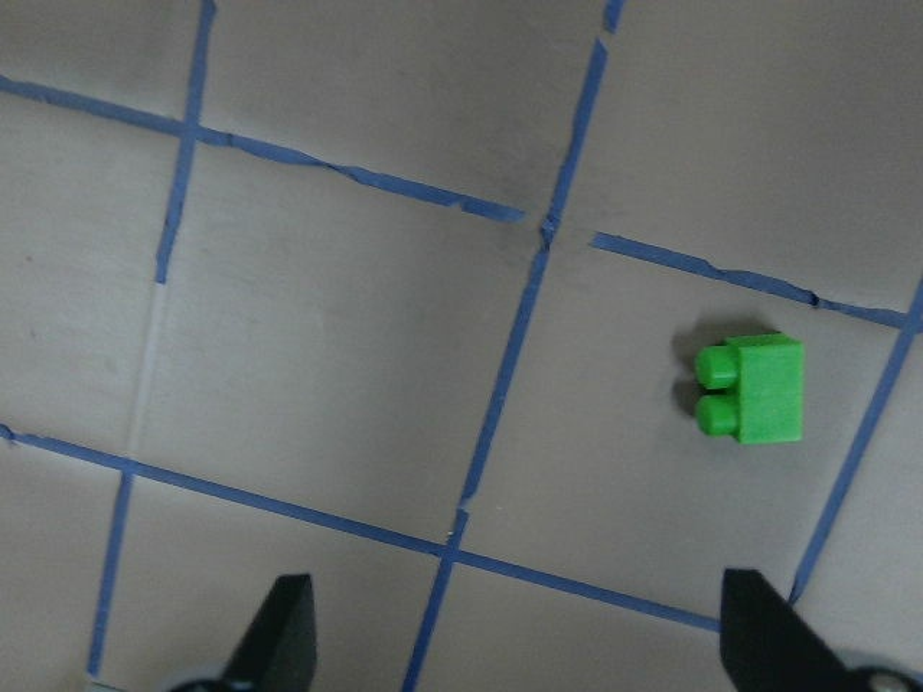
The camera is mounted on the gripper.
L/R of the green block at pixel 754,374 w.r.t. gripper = Right
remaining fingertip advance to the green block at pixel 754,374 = 25.0cm
